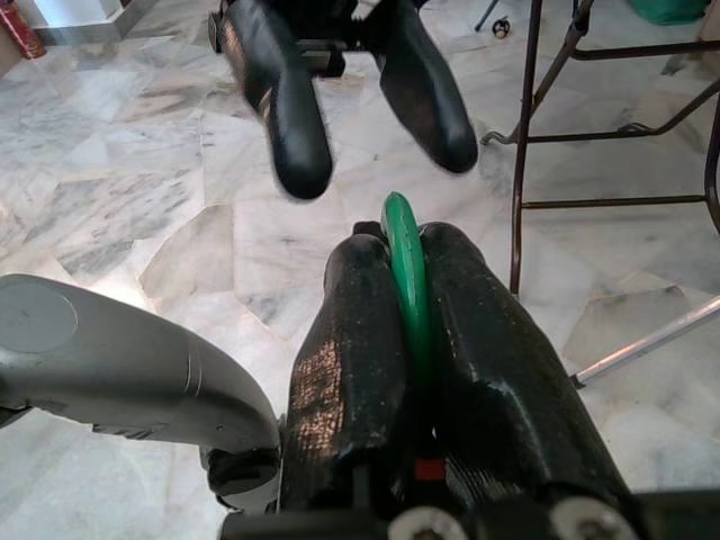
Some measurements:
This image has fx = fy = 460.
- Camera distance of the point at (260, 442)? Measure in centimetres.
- 39.5 cm.
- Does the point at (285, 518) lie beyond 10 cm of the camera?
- No
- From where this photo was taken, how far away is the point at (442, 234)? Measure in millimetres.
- Estimated at 82 mm.
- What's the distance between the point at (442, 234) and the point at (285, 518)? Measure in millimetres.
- That's roughly 53 mm.
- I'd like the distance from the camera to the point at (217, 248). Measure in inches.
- Maybe 49.0 in.
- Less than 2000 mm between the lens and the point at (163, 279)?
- Yes
